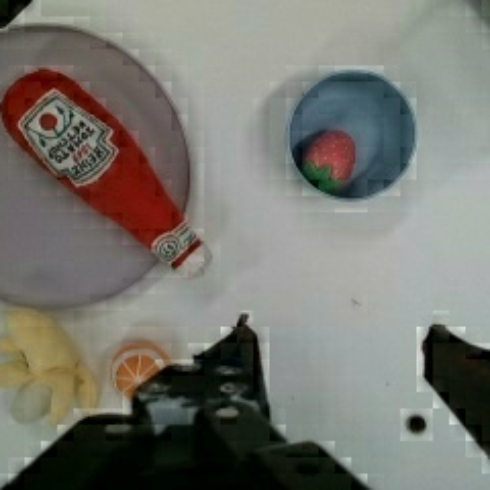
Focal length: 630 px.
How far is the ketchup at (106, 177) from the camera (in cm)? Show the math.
Physical size ~ 6.2 cm
Endpoints: (85, 201), (137, 146)
Apparent size = sqrt((137 - 85)**2 + (201 - 146)**2) = 76 px
Distance = focal length * physical size / apparent size = 630 * 6.2 / 76 = 51.4 cm
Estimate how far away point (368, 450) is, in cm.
55.6
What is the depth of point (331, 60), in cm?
56.5
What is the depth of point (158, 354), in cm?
55.3
